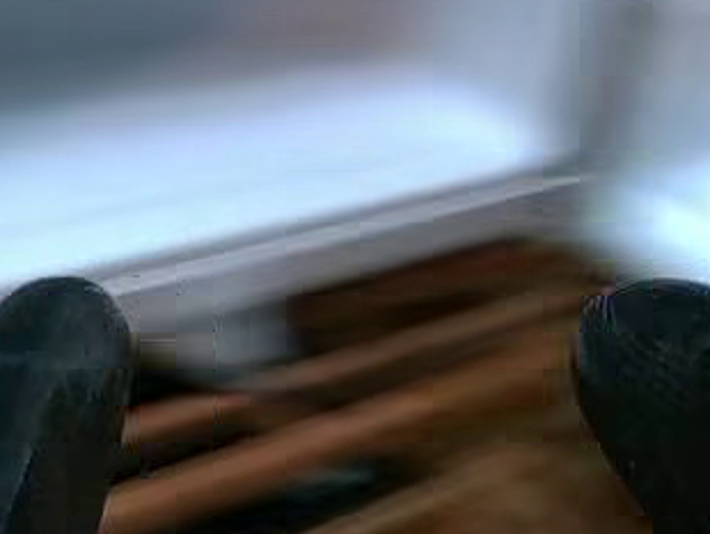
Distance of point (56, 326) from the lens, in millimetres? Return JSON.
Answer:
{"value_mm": 85}
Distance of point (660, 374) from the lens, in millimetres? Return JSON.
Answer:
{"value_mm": 87}
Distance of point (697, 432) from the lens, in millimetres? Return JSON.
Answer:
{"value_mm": 79}
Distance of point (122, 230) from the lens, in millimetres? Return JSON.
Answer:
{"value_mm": 344}
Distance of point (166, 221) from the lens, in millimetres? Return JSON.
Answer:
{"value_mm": 356}
